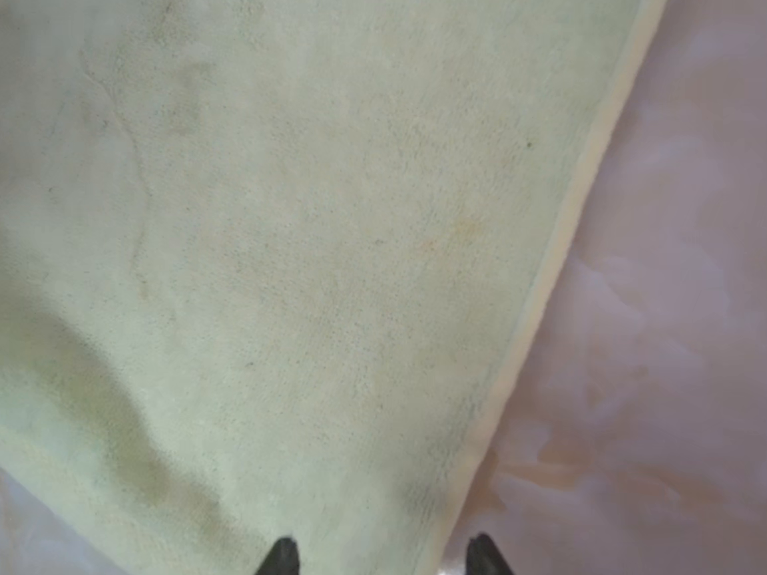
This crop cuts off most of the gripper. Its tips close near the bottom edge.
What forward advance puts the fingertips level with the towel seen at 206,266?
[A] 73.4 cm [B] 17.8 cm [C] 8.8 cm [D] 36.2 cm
C

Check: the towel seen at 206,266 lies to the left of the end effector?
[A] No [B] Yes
B

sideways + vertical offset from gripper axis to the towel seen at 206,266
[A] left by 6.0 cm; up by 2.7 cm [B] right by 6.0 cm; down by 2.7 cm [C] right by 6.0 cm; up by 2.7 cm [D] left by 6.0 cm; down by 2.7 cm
A

